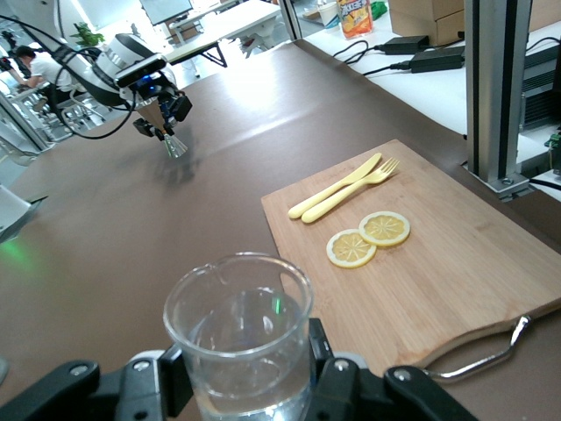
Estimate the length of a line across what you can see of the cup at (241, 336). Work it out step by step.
Actual span ≈ 5.1 cm
Edge pixels: (170, 337), (308, 336)
Span in the image = √((308 − 170)² + (337 − 336)²) = 138 px
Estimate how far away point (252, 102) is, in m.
0.980
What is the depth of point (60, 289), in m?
0.574
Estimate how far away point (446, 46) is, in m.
0.816
